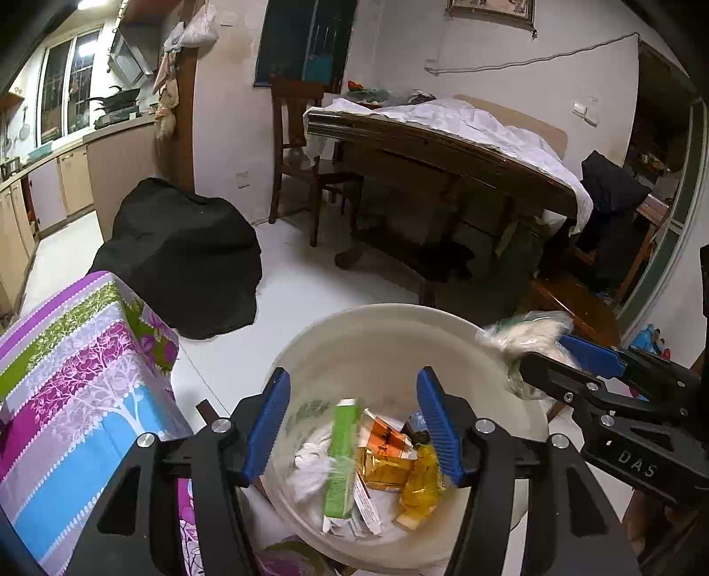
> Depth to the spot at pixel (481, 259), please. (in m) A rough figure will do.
1.51m
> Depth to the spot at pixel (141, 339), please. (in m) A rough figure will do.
0.39m
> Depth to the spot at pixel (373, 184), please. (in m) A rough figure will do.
1.51m
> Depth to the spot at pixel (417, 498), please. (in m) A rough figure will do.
0.27m
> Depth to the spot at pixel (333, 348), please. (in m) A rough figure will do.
0.26m
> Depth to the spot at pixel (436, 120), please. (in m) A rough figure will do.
0.83m
